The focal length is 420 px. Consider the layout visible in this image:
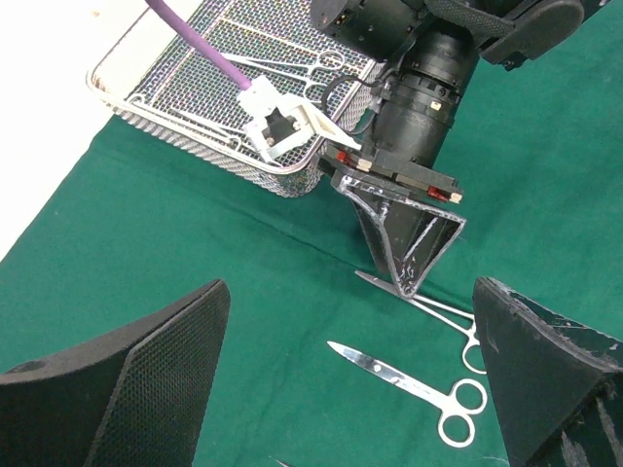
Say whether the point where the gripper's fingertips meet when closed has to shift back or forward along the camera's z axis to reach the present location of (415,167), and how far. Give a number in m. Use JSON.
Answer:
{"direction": "forward", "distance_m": 0.131}

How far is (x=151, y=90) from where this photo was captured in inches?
19.25

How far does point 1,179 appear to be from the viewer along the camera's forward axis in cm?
48.7

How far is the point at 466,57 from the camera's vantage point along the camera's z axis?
0.888 ft

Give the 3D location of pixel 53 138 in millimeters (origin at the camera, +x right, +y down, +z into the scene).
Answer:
(-288, -106, 496)

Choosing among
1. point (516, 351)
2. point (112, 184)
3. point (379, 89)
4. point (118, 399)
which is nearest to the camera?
point (118, 399)

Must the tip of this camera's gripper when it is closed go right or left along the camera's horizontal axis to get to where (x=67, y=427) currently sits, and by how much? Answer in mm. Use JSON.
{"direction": "left", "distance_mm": 51}

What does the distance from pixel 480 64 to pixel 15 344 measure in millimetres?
537

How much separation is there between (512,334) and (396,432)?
258 millimetres

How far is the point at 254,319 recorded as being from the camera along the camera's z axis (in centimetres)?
38.1

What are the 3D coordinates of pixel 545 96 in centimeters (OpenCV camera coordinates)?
(24.2, -14.1, 41.1)

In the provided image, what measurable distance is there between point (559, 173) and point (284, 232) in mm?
268

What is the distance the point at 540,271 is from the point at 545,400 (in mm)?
302

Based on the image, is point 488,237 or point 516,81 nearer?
point 488,237

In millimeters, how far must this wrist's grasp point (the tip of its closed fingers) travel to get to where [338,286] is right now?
232

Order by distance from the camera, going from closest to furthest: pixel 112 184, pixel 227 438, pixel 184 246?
1. pixel 227 438
2. pixel 184 246
3. pixel 112 184

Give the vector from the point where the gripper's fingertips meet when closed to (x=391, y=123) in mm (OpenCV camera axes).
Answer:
(42, -96, 139)

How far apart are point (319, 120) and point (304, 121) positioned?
0.01 meters

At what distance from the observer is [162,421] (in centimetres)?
10.0

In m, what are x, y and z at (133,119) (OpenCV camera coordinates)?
(-0.176, -0.114, 0.437)

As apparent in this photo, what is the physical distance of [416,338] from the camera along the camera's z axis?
35.1 cm

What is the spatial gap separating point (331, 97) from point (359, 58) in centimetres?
6.1

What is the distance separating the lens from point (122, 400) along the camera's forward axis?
0.08 m

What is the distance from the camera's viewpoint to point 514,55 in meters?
0.25

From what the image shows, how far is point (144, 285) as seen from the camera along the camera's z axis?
1.343 feet

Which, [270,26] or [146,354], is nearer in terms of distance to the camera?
[146,354]

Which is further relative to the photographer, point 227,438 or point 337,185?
point 227,438
